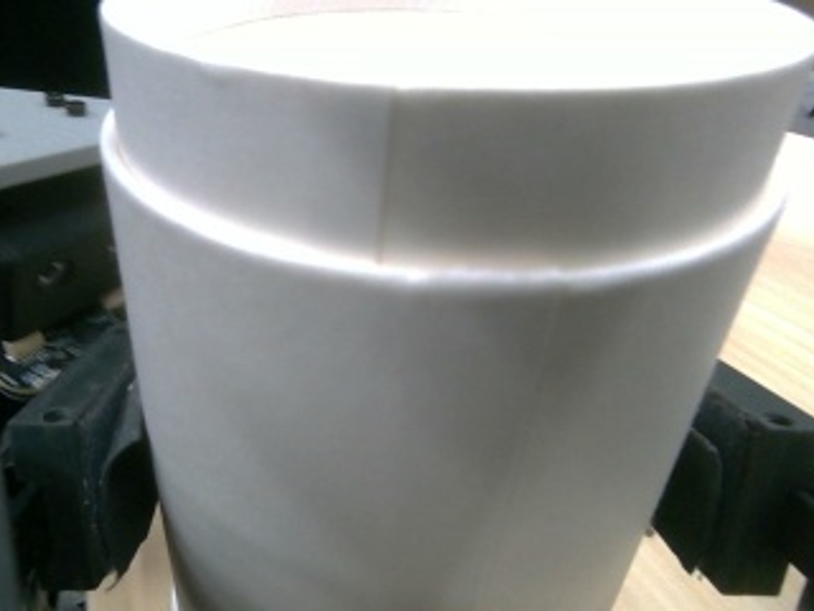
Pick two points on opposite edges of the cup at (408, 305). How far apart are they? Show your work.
Real size ≈ 5.8 cm
Opposite edges: (128, 305), (738, 305)
Apparent size = 738 - 128 = 610 px
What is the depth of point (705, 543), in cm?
7.2
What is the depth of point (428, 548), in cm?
5.3
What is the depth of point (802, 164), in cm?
45.1
